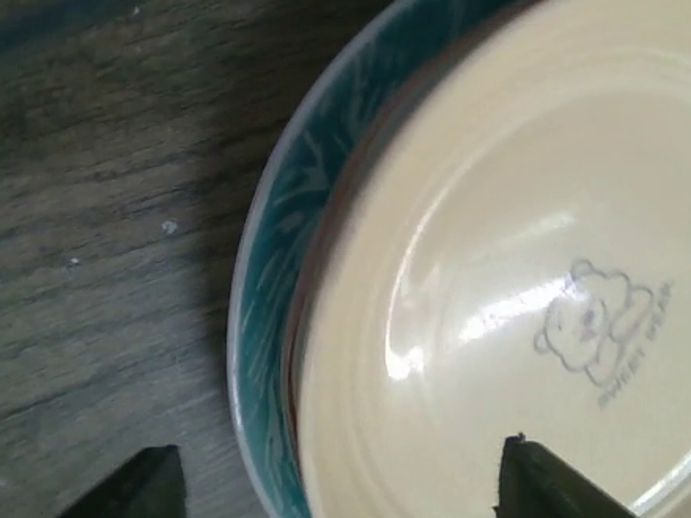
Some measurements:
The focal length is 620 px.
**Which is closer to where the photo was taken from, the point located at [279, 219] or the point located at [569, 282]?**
Looks like the point located at [279, 219].

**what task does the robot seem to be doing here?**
It looks like it's handling or stacking dishes.

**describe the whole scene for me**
A glossy cream dish with a small bear drawing and lettering sits on top of a teal patterned dish, with a brownish edge showing between them. The stack rests on a dark, wood-grain surface. Two dark gripper tips poke in from the bottom edge of the view.

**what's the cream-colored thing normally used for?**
Serving or holding food

